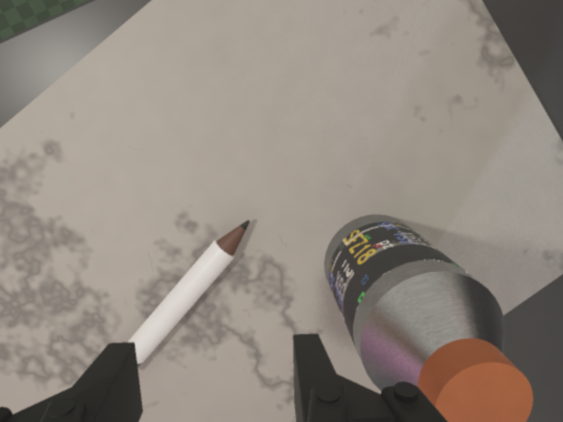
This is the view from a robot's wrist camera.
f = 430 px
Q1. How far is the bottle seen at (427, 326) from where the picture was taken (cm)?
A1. I'd say 14.1 centimeters.

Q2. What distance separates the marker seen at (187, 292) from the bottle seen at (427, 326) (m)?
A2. Best guess: 0.127 meters.

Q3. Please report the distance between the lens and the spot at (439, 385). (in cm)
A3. Roughly 12.5 centimeters.

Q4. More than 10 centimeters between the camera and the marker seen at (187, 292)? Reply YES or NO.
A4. YES.

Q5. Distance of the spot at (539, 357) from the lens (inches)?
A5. Its depth is about 10.5 inches.

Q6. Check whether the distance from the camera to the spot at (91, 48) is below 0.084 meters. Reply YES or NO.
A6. NO.

